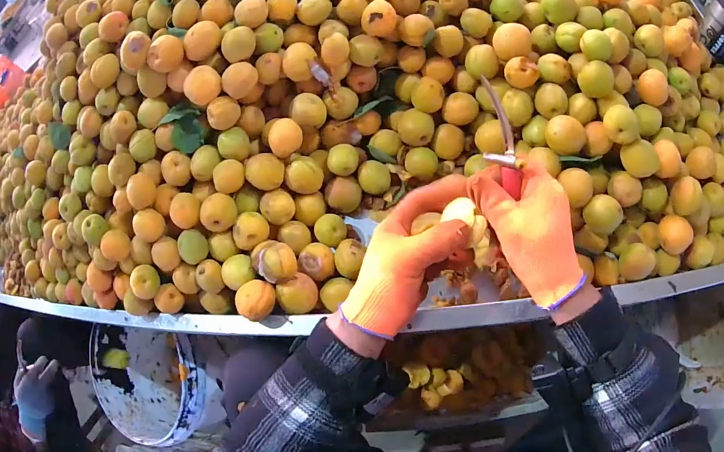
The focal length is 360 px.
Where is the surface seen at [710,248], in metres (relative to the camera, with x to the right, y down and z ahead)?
(0.473, 0.034, 0.326)

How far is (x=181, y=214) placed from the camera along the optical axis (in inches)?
16.28

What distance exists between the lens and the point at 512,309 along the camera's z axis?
1.221ft

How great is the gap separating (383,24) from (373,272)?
306mm

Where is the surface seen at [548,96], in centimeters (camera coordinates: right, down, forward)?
(22.1, -16.1, 37.8)

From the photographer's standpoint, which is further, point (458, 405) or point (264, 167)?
point (458, 405)

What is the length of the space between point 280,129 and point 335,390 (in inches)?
11.89

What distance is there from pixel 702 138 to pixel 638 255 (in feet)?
0.799

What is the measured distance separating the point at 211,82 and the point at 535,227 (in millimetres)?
392

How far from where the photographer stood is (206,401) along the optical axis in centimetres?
57.1

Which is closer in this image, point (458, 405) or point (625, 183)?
point (625, 183)

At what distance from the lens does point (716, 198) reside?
0.316 m

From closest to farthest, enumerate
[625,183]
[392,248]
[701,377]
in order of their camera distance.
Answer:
[392,248]
[625,183]
[701,377]

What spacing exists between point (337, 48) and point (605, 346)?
43.8 cm

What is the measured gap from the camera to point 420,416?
54.3 centimetres

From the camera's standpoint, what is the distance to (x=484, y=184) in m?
0.287

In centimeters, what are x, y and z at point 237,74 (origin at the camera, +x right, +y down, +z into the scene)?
(-15.5, -17.6, 38.8)

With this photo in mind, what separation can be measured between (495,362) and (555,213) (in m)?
0.357

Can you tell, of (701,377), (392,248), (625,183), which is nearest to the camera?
(392,248)

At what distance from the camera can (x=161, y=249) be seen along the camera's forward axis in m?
0.442

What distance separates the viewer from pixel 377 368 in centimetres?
33.4

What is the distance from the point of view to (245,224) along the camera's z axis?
0.429 metres

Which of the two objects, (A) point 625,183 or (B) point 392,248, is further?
(A) point 625,183
